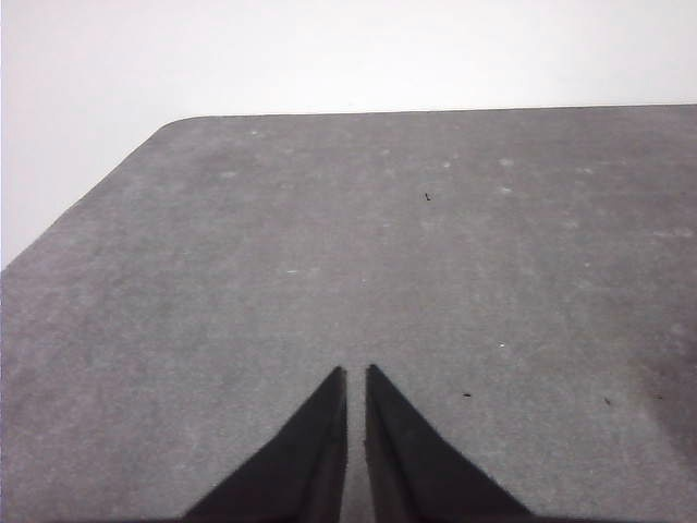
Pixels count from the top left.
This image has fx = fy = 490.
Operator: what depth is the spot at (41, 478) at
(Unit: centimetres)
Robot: approximately 23.6 centimeters
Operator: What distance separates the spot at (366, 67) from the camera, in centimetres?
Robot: approximately 67.9 centimeters
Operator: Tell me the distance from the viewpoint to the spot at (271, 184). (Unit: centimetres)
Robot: approximately 51.5 centimeters
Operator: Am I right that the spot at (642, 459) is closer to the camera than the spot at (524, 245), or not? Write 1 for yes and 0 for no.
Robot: 1
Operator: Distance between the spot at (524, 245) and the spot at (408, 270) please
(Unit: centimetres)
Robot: approximately 10.0 centimeters
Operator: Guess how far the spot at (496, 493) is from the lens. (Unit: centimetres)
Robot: approximately 7.2 centimeters
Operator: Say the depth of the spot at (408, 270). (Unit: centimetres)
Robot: approximately 37.3 centimeters
